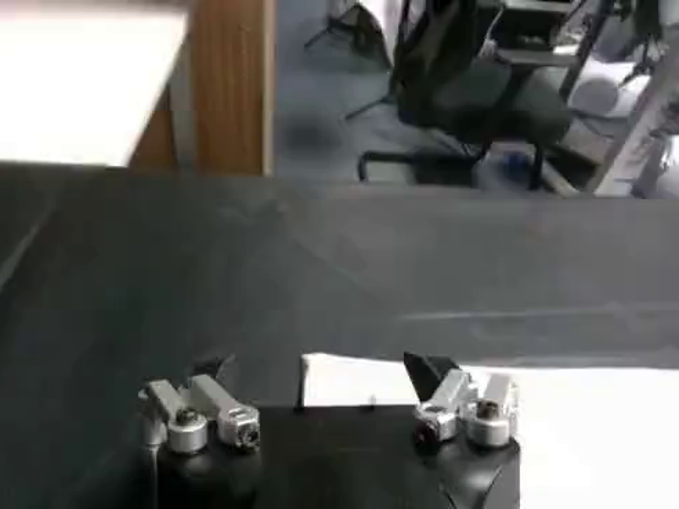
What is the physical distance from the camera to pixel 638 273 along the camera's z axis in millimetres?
346

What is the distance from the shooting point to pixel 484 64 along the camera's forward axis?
53.44 inches

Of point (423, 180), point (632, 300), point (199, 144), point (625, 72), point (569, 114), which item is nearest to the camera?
point (632, 300)

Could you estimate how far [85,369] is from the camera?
8.90 inches

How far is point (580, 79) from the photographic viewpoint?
100.02 inches

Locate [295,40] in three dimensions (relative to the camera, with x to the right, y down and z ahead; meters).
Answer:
(-0.309, -1.466, 3.112)

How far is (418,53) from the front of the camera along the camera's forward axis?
4.903 ft

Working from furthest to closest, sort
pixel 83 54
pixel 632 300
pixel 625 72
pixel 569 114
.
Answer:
pixel 625 72
pixel 569 114
pixel 83 54
pixel 632 300

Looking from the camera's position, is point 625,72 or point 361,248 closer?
point 361,248

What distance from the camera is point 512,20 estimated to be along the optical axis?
3466 millimetres

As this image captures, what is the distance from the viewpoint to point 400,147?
2.163 meters

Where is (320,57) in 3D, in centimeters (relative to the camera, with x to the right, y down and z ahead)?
(-13.1, -127.0, 293.8)

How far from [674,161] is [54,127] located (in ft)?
6.984

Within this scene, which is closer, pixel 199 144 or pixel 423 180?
pixel 199 144

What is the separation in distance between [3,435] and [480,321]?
26.3 centimetres

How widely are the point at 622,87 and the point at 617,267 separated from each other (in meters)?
2.653

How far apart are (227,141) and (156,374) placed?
2.501ft

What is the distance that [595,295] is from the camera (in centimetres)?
32.3

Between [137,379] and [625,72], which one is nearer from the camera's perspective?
[137,379]

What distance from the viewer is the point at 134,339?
0.245m

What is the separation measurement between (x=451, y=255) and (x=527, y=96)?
130.0cm

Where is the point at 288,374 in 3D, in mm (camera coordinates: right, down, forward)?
(-28, 64, 243)

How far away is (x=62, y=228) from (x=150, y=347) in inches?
4.91
